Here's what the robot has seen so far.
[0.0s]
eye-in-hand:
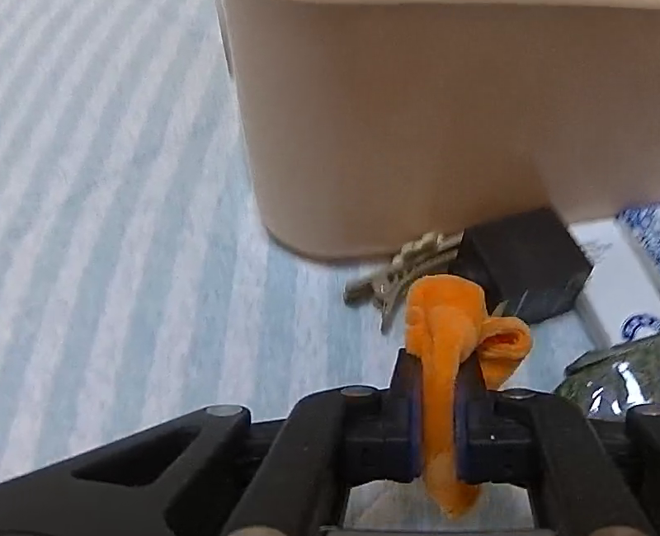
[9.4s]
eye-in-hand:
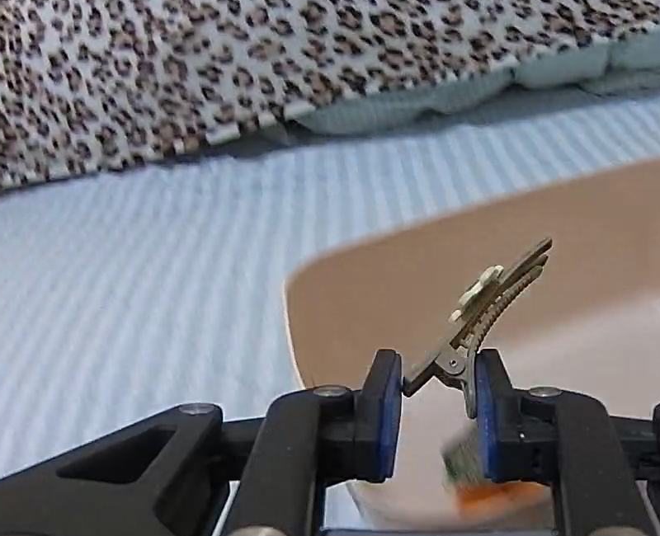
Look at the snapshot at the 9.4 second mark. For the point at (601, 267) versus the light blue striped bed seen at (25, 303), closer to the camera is the point at (601, 267).
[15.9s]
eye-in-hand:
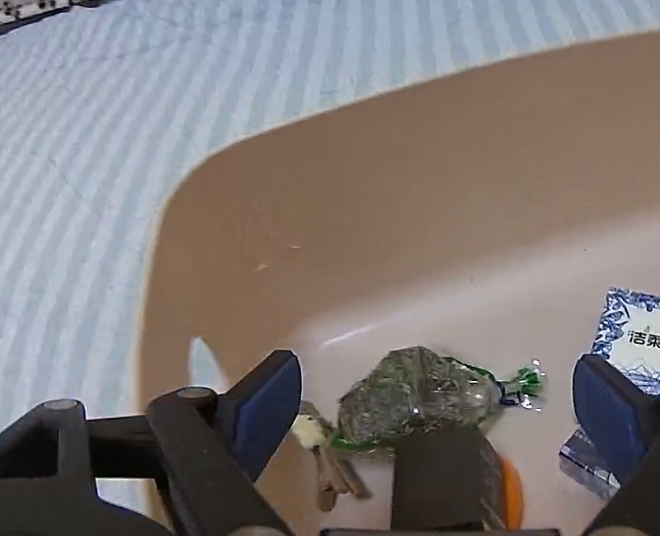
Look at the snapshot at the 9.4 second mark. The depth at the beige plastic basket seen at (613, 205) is 0.382 metres.
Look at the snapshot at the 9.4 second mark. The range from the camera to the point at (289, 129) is 0.809 metres.
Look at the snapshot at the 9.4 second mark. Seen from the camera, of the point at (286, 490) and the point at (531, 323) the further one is the point at (531, 323).
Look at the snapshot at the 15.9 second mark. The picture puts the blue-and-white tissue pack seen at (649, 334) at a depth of 0.236 metres.
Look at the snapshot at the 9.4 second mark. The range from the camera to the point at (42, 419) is 0.414 metres.
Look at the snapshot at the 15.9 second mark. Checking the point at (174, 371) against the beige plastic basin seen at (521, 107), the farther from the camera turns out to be the beige plastic basin seen at (521, 107).
